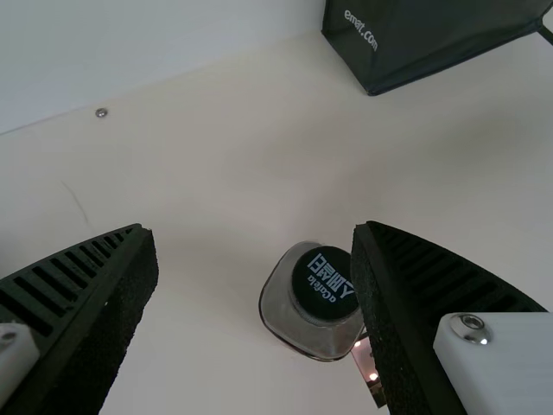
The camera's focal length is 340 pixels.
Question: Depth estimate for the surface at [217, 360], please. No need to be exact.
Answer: 31 cm

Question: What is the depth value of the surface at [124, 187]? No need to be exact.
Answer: 38 cm

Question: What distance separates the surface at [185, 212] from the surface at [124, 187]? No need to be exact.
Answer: 8 cm

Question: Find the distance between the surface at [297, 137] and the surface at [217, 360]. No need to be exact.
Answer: 25 cm

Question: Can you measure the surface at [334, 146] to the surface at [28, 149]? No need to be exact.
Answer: 36 cm

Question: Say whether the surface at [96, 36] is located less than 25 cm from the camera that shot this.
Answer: No

